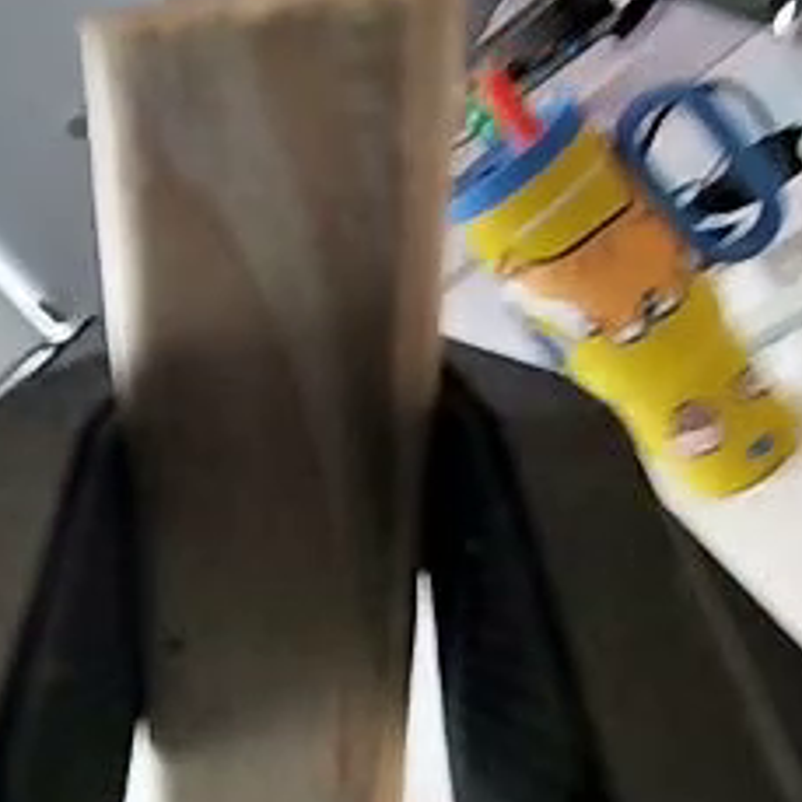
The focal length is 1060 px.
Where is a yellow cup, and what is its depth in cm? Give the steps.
Position in the image: (597, 267)
Edges: (507, 156), (760, 478)
Span in pixels = √((760 - 507)² + (478 - 156)²) = 410 px
Actual span ≈ 20.8 cm
Distance from the camera = focal length · actual span / span in pixels = 1060 · 20.8 / 410 = 53.8 cm
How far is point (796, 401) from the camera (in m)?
0.581
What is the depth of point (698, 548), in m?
0.066
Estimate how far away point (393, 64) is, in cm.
7.1
